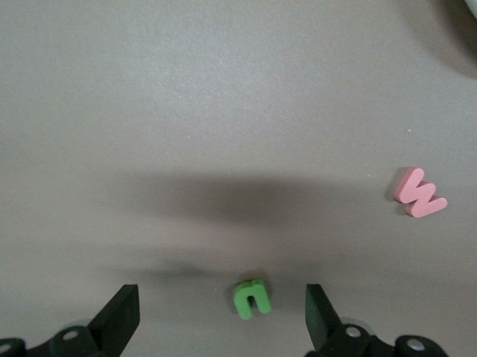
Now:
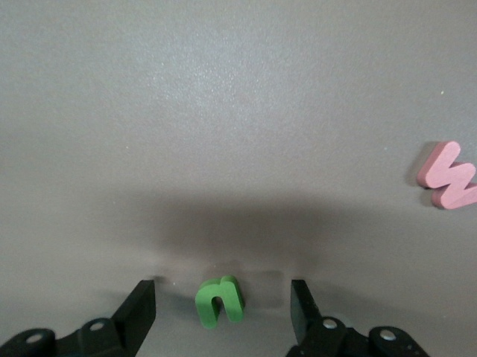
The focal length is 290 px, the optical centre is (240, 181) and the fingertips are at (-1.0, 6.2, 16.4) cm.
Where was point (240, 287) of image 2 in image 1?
[267, 287]
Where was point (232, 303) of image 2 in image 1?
[263, 301]
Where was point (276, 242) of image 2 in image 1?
[291, 251]
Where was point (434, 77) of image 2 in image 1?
[403, 118]
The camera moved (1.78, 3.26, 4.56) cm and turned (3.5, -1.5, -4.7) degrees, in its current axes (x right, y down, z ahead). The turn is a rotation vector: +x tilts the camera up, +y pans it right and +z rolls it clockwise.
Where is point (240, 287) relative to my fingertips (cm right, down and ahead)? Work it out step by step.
In image 1: (267, 287)
Lens distortion: small
Without the rotation = (267, 287) rotated by (-3.5, 1.5, 4.7) degrees = (266, 310)
Disparity in x = 266 - 240 = 26 px
Pixels from centre = 266 - 240 = 26 px
Depth = (focal length × move right - pixels from centre × move ahead) / disparity = (290 × 1.78 - 26 × 4.56) / 26 = (516.2 - 118.56) / 26 = 397.64 / 26 = 15.3 cm
Right of the camera = (x - centre x) × depth / focal length = (240 - 240) × 15.3 / 290 = 0.0 cm
Down from the camera = (y - centre y) × depth / focal length = (287 - 181) × 15.3 / 290 = 5.6 cm
From the fingertips = (right, down, depth) - fingertips = (0.0, 5.6, 15.3) - (-1.0, 6.2, 16.4) = (1.0, -0.6, -1.1) cm
Would closing now pinch that exact spot? yes
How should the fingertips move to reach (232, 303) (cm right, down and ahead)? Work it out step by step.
In image 1: (263, 301)
Lens distortion: small
Without the rotation = (263, 301) rotated by (-3.5, 1.5, 4.7) degrees = (260, 324)
Disparity in x = 260 - 232 = 28 px
Pixels from centre = 260 - 240 = 20 px
Depth = (focal length × move right - pixels from centre × move ahead) / disparity = (290 × 1.78 - 20 × 4.56) / 28 = (516.2 - 91.2) / 28 = 425 / 28 = 15.2 cm
Right of the camera = (x - centre x) × depth / focal length = (232 - 240) × 15.2 / 290 = -0.4 cm
Down from the camera = (y - centre y) × depth / focal length = (303 - 181) × 15.2 / 290 = 6.4 cm
From the fingertips = (right, down, depth) - fingertips = (-0.4, 6.4, 15.2) - (-1.0, 6.2, 16.4) = (0.6, 0.2, -1.2) cm
Would closing now pinch that exact spot? yes
